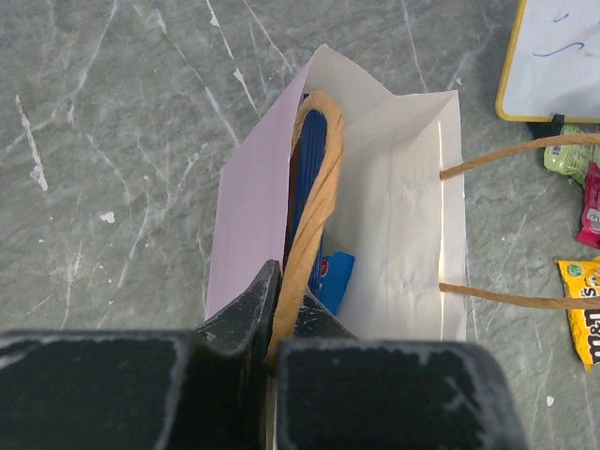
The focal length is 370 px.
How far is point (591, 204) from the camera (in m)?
0.44
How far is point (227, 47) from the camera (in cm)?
41.6
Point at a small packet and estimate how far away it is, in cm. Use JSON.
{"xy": [588, 236], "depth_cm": 43.6}
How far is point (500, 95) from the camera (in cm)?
41.6
